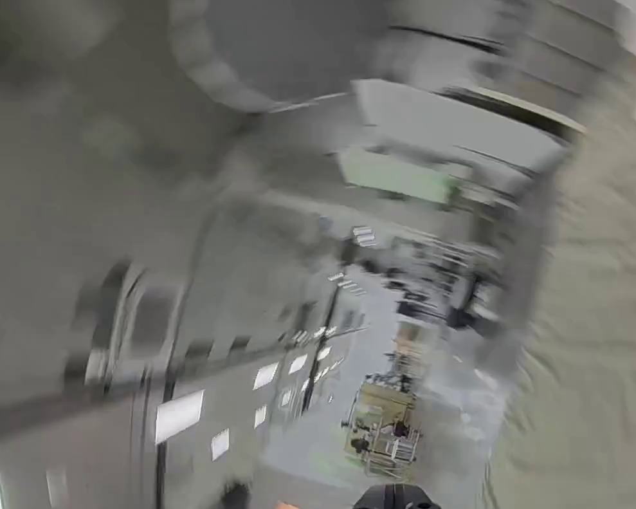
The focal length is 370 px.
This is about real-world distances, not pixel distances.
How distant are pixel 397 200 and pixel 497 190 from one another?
6.820 ft

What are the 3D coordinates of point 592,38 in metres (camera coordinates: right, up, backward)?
(0.702, 0.663, -0.722)

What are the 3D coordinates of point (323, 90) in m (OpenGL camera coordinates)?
(0.000, 0.651, -1.378)

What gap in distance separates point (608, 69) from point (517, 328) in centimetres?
223.3

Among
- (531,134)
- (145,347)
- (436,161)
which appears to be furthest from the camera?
(436,161)

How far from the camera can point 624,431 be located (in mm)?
378

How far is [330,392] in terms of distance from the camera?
25.031 ft

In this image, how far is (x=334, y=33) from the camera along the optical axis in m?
1.26

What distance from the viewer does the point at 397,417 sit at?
21.622 feet

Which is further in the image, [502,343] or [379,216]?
[379,216]

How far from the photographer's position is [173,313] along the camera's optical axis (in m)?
3.84

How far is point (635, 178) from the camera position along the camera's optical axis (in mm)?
578

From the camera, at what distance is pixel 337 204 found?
6.42 metres

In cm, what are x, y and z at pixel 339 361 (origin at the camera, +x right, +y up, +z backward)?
(44.9, -235.1, -777.7)

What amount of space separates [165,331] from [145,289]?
2.028ft

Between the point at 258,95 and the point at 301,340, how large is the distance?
7215 mm

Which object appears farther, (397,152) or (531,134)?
(397,152)

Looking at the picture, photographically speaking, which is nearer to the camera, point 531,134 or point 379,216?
point 531,134

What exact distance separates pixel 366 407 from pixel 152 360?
4657 millimetres

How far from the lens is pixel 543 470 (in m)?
0.59

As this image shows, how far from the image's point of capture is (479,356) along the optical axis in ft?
11.31

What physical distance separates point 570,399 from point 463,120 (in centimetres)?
279.7

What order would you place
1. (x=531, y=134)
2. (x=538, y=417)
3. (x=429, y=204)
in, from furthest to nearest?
1. (x=429, y=204)
2. (x=531, y=134)
3. (x=538, y=417)
